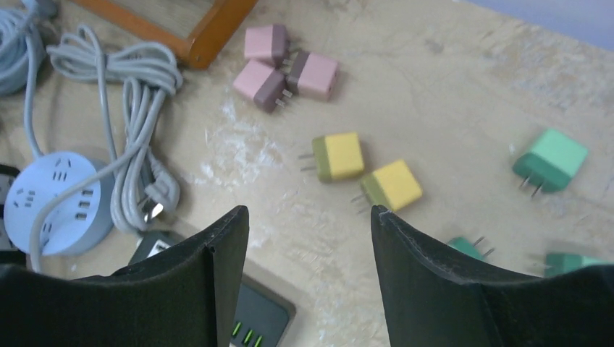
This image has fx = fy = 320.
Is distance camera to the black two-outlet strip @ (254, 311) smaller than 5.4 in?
Nope.
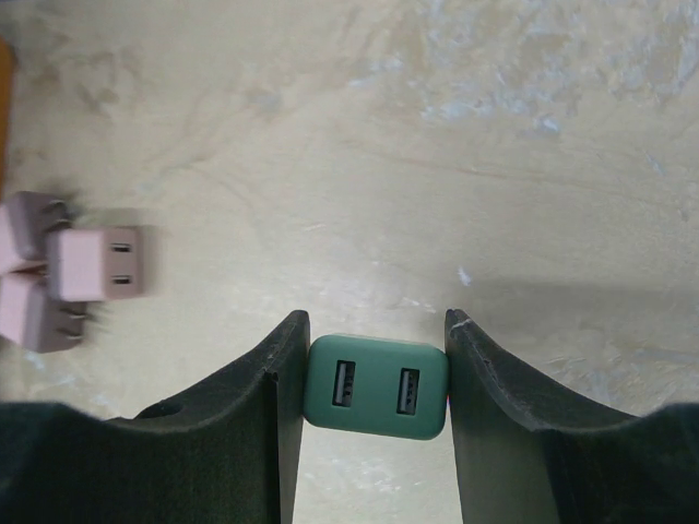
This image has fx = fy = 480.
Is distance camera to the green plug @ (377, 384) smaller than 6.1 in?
Yep.
